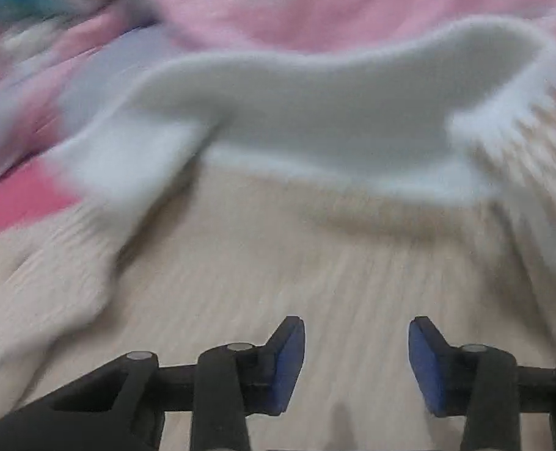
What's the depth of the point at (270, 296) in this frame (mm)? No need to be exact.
242mm

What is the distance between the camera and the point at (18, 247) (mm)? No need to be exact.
345mm

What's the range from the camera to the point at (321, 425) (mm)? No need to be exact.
184mm

